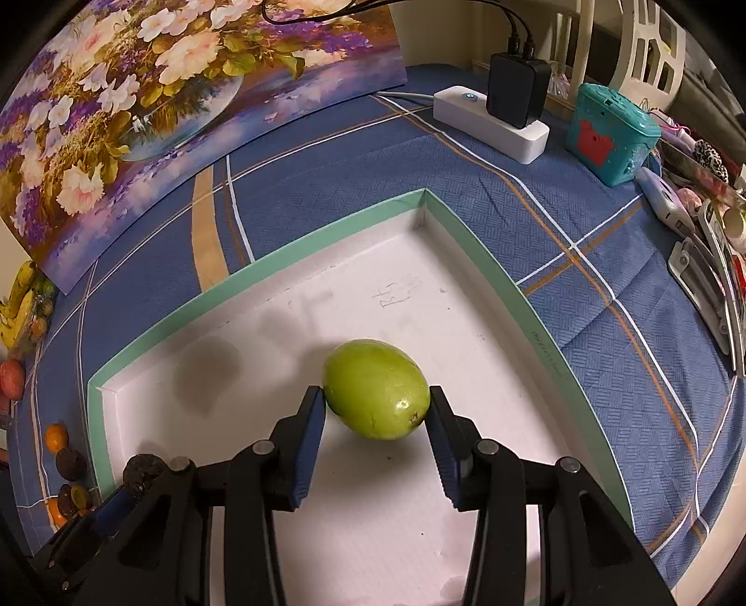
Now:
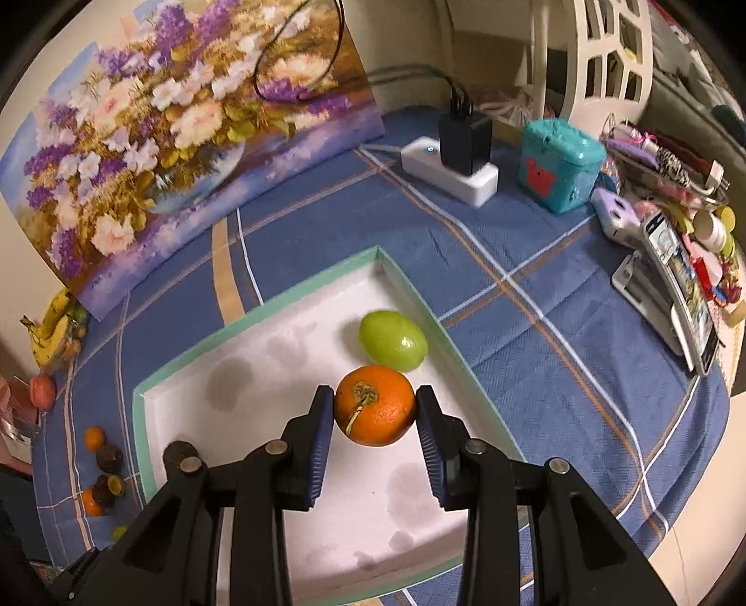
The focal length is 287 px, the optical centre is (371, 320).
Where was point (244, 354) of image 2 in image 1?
[228, 330]
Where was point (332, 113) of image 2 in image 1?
[349, 52]
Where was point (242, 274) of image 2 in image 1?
[228, 227]
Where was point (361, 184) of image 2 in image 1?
[384, 127]
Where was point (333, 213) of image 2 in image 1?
[350, 155]
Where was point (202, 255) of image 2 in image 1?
[180, 207]
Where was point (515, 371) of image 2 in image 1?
[595, 363]
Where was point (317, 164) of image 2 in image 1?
[327, 107]
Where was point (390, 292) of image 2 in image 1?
[437, 251]
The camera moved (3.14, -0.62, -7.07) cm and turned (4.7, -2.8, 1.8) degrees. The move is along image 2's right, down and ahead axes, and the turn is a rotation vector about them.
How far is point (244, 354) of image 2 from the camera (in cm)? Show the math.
In image 1: (228, 330)
Lens distortion: too large to triangulate
Depth: about 24.2 cm
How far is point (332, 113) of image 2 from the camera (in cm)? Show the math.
In image 1: (349, 52)
Lens distortion: too large to triangulate
Depth: about 32.3 cm
